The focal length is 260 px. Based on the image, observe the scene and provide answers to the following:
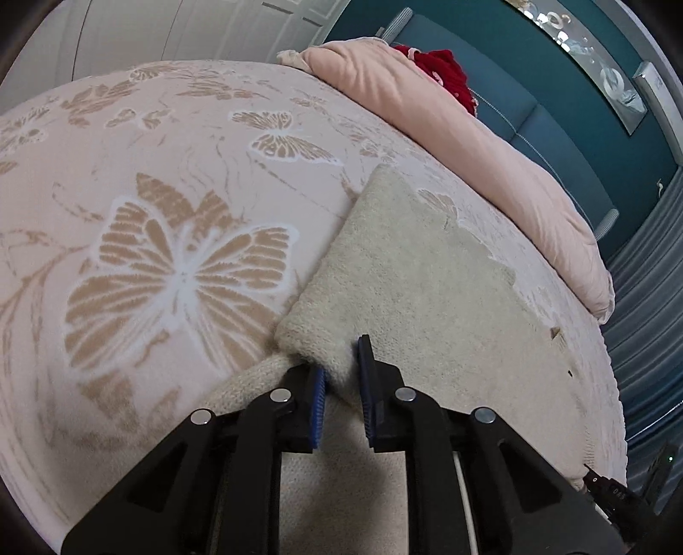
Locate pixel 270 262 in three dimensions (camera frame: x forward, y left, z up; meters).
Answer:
(0.143, 0.039, 0.008)

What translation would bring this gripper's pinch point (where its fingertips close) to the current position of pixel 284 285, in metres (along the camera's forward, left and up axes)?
(0.008, 0.030, 0.030)

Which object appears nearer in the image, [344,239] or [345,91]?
[344,239]

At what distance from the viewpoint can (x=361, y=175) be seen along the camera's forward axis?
278 millimetres

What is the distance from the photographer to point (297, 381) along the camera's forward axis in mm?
87

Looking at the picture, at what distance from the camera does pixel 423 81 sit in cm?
60.1

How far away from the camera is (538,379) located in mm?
211

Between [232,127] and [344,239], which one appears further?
[232,127]

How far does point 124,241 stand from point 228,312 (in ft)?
0.226

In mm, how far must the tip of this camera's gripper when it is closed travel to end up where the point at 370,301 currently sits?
35

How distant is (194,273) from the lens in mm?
114

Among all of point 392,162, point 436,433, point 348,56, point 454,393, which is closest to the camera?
point 436,433

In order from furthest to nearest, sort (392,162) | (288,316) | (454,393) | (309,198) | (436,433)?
(392,162) → (309,198) → (454,393) → (288,316) → (436,433)

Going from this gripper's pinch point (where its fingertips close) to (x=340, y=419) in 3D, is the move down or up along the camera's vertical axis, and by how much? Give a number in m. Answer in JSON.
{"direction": "down", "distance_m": 0.025}

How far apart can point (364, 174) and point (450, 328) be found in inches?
7.63

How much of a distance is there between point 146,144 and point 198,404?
0.188m

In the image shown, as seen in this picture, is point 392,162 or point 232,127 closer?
point 232,127

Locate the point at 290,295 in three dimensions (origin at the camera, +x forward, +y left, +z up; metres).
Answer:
(0.137, 0.027, -0.009)

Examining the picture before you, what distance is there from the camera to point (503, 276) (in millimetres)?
288

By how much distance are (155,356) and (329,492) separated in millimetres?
86

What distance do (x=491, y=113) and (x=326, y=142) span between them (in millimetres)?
1441

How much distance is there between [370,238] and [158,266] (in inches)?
5.52

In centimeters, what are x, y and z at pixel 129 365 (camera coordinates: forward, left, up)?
(7.4, 8.3, -3.5)

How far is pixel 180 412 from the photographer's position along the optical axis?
0.076 m

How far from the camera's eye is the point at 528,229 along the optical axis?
678mm

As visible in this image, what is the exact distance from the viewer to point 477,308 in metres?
0.218

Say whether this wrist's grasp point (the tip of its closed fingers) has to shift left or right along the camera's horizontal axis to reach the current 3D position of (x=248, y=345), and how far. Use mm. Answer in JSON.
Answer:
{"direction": "left", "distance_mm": 41}
